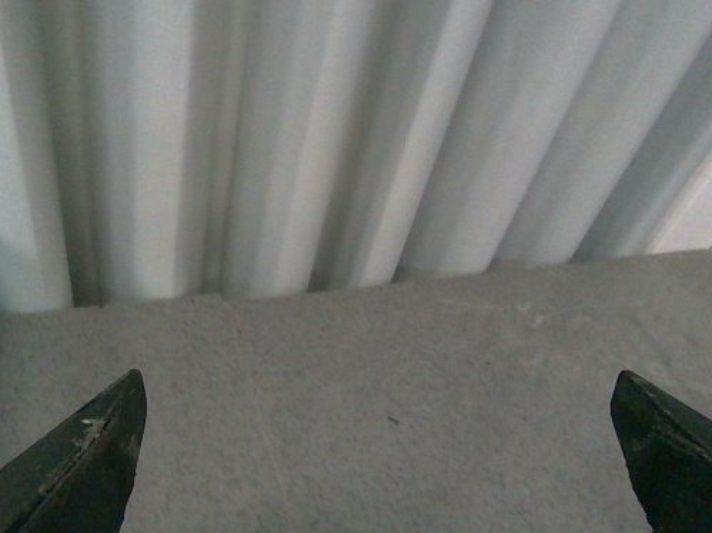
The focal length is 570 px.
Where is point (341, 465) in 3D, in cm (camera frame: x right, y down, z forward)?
(-1.1, 14.6, 42.0)

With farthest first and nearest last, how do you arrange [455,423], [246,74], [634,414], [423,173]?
[423,173] → [455,423] → [246,74] → [634,414]

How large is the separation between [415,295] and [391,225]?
0.091 metres

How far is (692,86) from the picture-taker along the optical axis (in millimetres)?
617

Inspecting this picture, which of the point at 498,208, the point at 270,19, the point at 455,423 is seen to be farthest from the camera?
the point at 498,208

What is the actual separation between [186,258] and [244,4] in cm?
21.6

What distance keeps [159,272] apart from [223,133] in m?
0.135

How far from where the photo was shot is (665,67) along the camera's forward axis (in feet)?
1.833

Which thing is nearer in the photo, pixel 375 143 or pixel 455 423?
pixel 455 423

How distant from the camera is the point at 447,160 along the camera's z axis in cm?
55.1

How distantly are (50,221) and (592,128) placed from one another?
514 mm

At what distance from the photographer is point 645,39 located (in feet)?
1.747

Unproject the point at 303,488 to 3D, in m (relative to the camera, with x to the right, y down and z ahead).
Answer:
(-0.037, 0.155, 0.398)

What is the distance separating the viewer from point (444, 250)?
62.8 cm

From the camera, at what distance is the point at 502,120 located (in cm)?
53.5

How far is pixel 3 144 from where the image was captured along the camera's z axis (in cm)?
35.8

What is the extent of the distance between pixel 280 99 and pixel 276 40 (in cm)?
4.5

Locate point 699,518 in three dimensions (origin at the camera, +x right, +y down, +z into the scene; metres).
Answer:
(0.048, 0.035, 0.083)

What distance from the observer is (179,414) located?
1.369 ft

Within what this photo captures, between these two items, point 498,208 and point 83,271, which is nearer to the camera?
point 83,271

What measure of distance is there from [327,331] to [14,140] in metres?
0.296

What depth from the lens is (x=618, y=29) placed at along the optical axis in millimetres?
518

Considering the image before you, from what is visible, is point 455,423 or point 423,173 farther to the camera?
point 423,173
